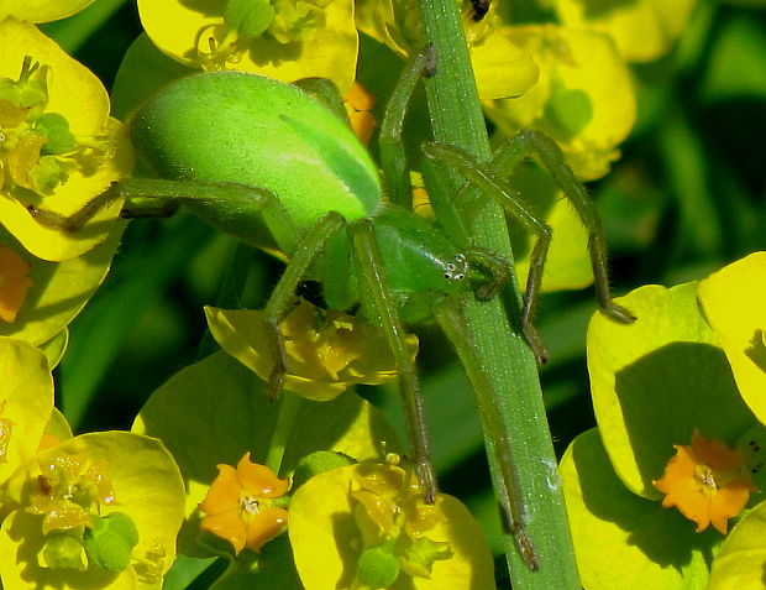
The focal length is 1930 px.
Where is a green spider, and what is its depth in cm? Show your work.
Location: (347, 218)
Edge pixels: (150, 99), (545, 356)
Apparent size = √((545 - 150)² + (356 - 99)²) = 471 px
Real size ≈ 1.8 cm
Depth = focal length · real size / apparent size = 1930 · 1.8 / 471 = 7.4 cm
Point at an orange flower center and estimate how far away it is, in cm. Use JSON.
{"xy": [707, 483], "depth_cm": 7.0}
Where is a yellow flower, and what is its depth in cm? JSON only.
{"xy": [309, 349], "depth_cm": 7.1}
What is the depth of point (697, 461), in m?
0.071
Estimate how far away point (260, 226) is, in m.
0.076
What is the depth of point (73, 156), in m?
0.072
